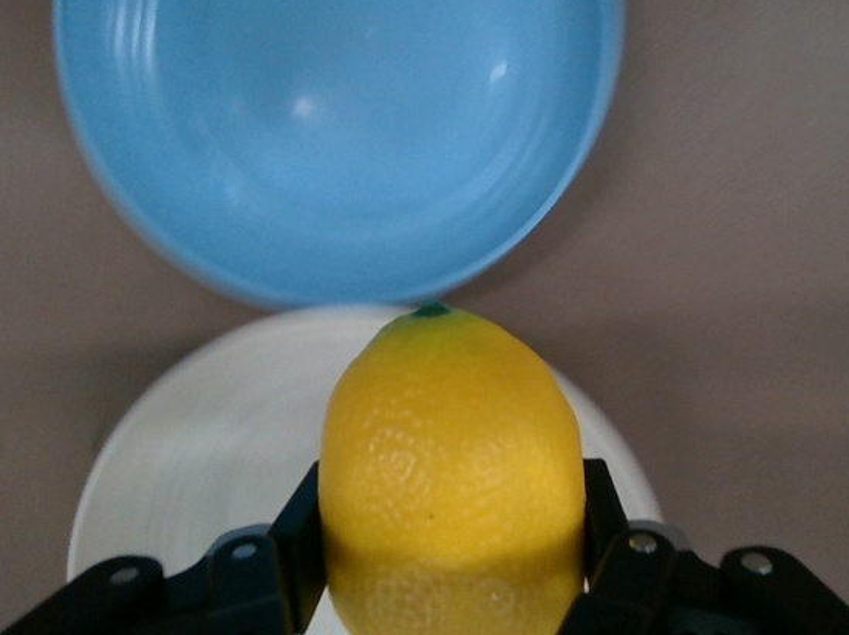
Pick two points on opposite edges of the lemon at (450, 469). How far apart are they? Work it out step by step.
Physical size ≈ 5.4 cm
Endpoints: (320, 469), (582, 469)
Size in the image = 582 − 320 = 262 px
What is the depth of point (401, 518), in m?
0.109
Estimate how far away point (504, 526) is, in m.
0.110
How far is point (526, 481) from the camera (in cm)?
11.4
